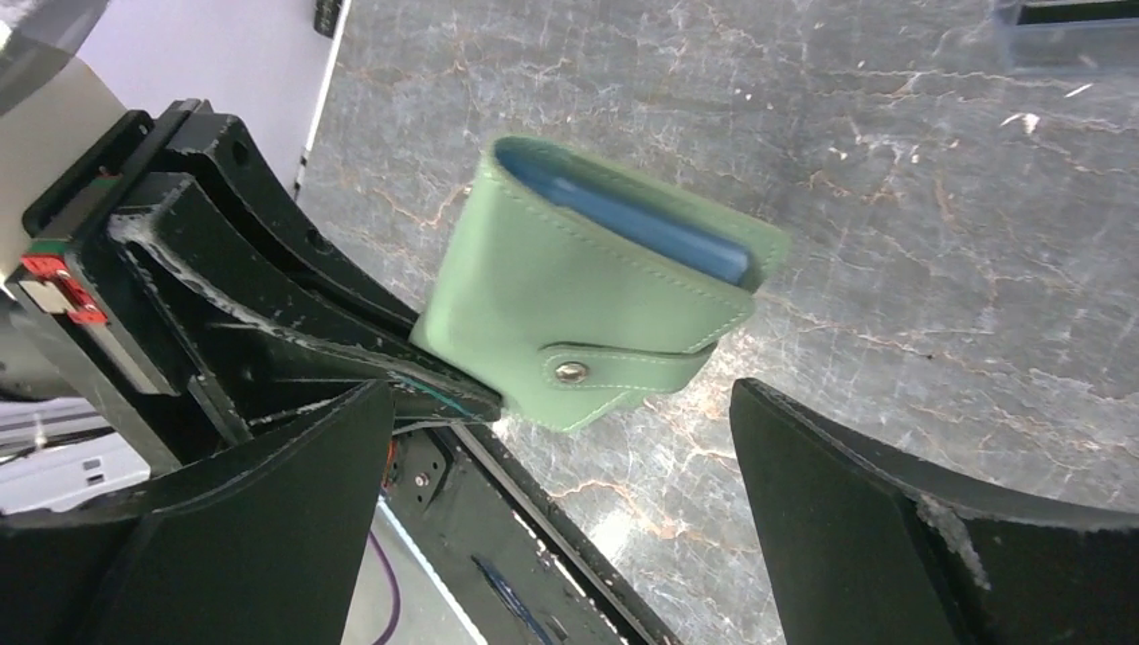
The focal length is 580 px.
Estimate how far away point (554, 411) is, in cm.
19.9
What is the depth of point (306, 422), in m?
0.111
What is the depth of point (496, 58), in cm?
42.0
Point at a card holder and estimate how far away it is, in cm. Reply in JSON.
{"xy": [603, 272], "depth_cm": 13.9}
